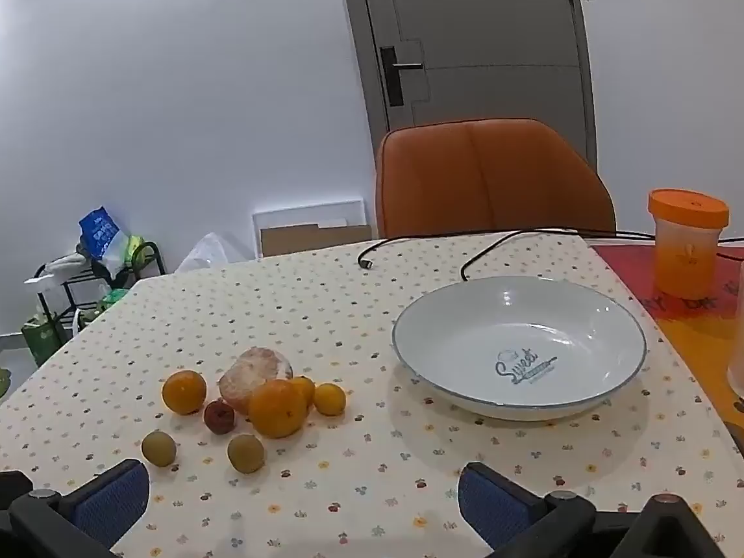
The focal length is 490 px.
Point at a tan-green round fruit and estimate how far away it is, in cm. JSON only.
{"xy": [246, 451], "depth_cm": 32.6}
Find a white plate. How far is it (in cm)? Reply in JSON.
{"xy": [516, 349], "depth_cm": 38.9}
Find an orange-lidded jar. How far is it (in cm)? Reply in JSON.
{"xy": [689, 219], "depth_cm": 36.7}
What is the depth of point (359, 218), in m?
1.823
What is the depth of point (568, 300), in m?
0.396
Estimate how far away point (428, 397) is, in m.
0.368
